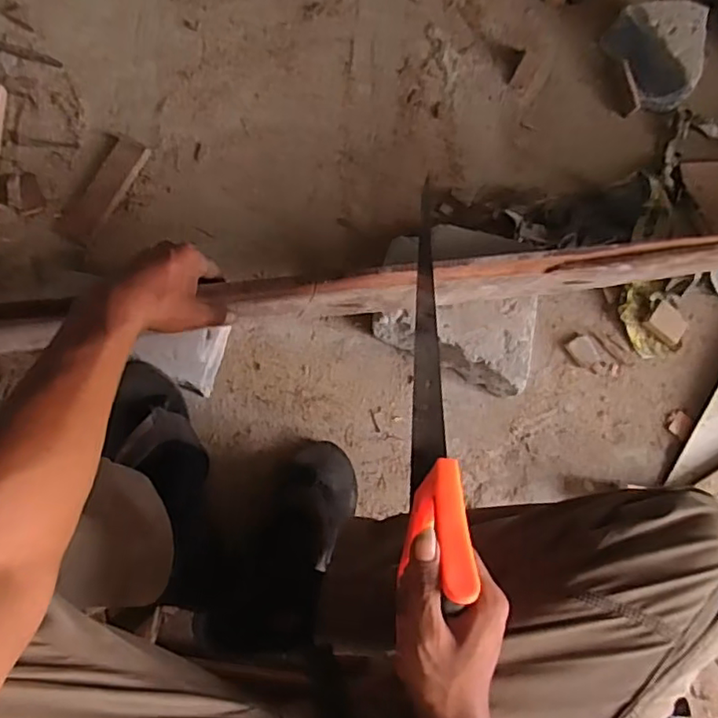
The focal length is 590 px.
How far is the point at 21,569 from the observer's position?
0.300m

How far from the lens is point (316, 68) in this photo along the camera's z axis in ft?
2.777

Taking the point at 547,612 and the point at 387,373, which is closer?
the point at 547,612

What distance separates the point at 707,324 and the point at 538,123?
14.88 inches

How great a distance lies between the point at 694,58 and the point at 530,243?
34.8 centimetres

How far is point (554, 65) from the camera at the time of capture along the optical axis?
0.894 m

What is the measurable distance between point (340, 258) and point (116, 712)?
1.970 feet

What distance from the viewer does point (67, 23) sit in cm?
80.1

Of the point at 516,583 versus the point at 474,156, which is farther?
the point at 474,156

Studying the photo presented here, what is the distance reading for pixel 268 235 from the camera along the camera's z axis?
31.17 inches

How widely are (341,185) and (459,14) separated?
1.066 feet

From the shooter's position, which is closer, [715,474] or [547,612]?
[547,612]

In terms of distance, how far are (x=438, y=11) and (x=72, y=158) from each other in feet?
1.813

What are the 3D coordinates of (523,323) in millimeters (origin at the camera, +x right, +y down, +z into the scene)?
(208, -44, 752)

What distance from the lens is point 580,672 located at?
438 mm

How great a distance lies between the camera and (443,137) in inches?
33.55

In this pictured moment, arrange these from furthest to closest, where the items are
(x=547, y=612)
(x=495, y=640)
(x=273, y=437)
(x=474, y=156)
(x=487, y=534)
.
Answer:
(x=474, y=156) > (x=273, y=437) > (x=487, y=534) > (x=547, y=612) > (x=495, y=640)

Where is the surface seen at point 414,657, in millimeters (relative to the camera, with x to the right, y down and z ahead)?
(34, 183, 349)

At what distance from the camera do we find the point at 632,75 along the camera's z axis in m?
0.880

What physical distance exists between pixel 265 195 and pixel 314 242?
0.088m

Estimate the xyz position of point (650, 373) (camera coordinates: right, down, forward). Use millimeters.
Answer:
(409, 22, 833)

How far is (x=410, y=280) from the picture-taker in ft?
1.973

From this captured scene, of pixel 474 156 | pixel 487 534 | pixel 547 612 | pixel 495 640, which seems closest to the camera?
pixel 495 640
